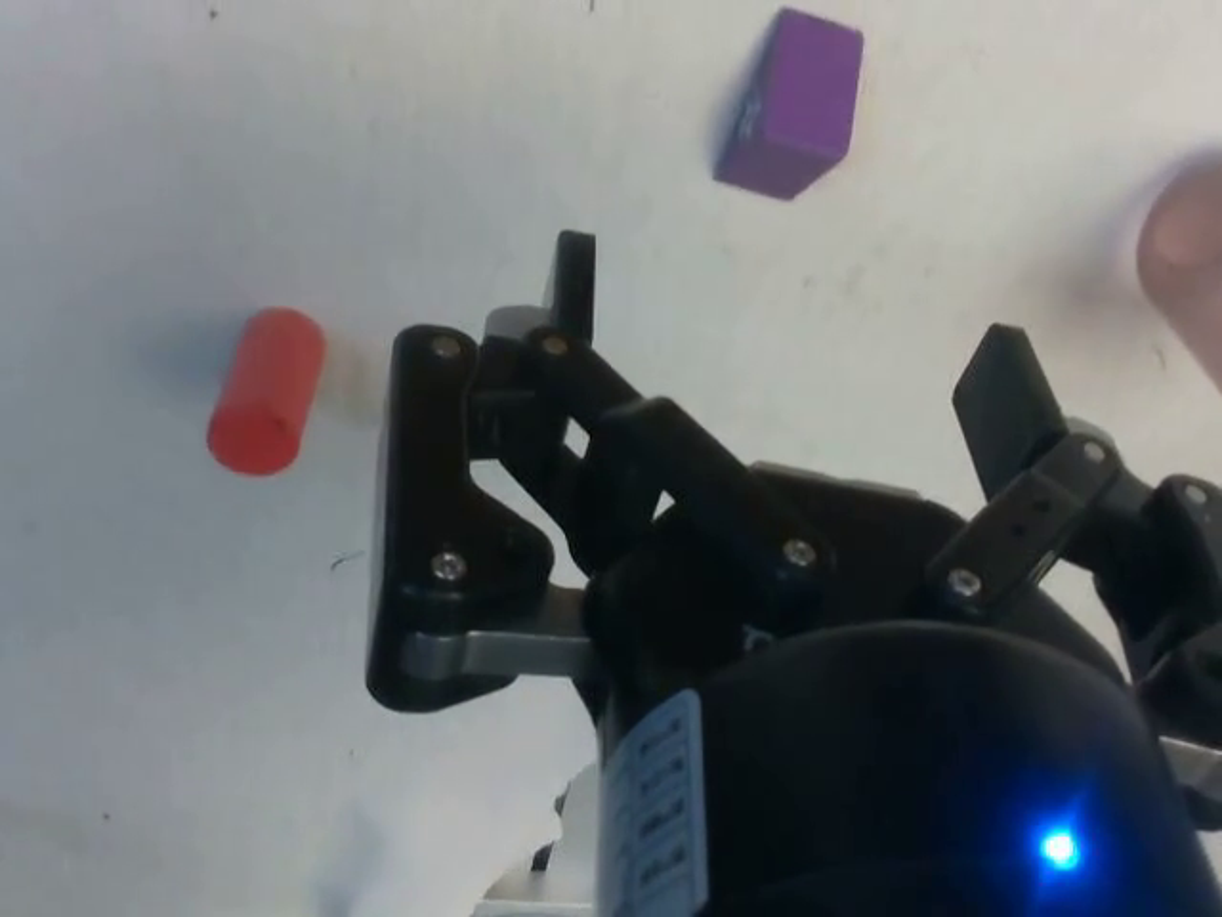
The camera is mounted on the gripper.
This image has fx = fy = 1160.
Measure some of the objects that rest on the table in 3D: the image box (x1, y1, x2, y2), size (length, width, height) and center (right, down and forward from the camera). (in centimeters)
- purple block: [714, 10, 863, 201]; [5.4, 3.1, 2.9]; [5.6, -10.6, 36.7] cm
- red cylinder: [208, 308, 327, 476]; [2.8, 2.8, 6.2]; [-11.4, -2.6, 39.3] cm

